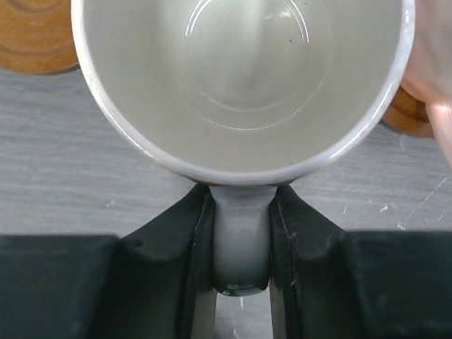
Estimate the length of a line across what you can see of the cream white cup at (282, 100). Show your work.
Real span ≈ 7.2 cm
Edge pixels: (96, 100), (389, 100)
Span in the image = 389 - 96 = 293 px
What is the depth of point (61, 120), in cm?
21.2
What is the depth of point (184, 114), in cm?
13.0
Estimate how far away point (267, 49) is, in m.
0.153
